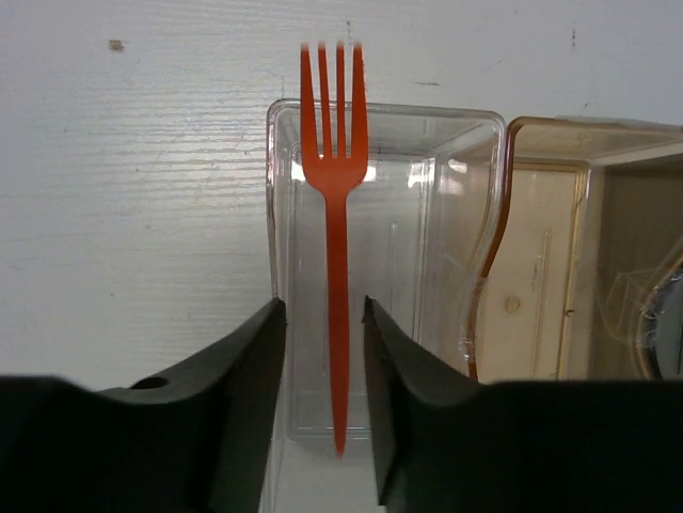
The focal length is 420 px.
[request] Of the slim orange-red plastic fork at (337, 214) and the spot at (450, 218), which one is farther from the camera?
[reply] the spot at (450, 218)
